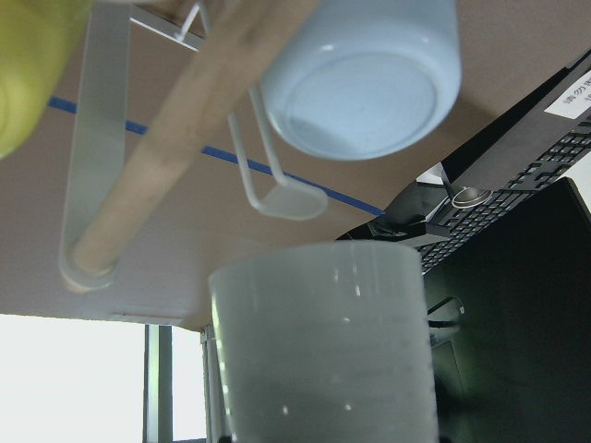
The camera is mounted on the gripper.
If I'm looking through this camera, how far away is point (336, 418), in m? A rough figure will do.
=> 0.10
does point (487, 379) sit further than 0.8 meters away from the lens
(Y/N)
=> N
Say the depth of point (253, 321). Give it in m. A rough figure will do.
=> 0.11
